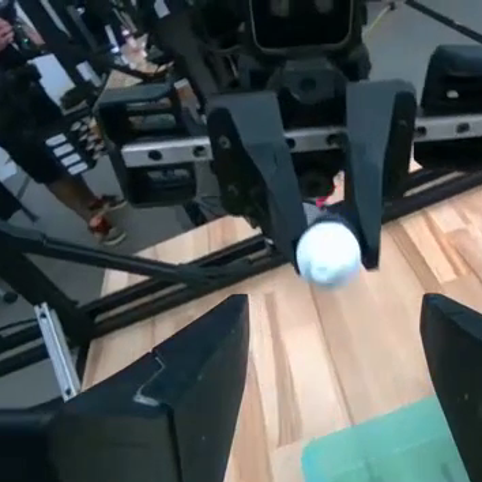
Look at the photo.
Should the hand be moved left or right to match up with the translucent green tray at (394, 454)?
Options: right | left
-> right
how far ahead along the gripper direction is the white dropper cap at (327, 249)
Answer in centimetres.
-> 1.5 centimetres
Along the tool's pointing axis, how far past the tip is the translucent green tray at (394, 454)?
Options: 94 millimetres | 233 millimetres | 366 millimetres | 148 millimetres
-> 233 millimetres
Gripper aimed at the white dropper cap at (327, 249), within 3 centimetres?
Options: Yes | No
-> Yes
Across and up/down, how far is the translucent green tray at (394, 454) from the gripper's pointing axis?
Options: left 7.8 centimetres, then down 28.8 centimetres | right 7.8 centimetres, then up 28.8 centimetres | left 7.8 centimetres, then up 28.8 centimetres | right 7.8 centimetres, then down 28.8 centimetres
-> right 7.8 centimetres, then down 28.8 centimetres
